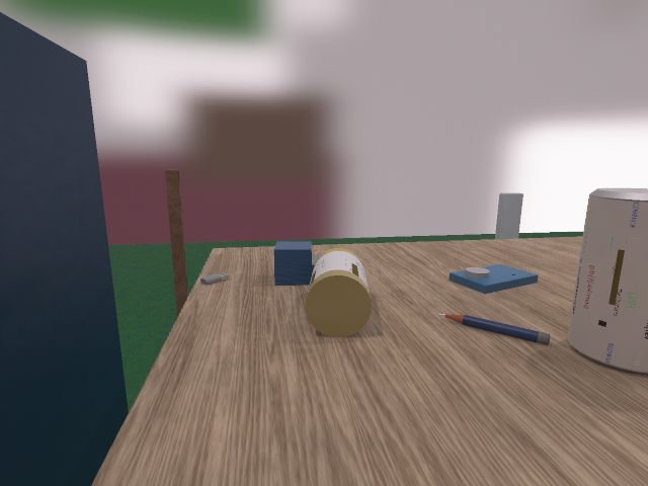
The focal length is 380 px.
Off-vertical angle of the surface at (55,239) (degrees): 0
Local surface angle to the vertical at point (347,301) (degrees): 0
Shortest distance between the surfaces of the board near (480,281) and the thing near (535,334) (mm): 90
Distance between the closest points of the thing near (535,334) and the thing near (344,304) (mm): 68
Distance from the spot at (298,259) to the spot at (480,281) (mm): 205
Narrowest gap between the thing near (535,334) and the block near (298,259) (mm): 152
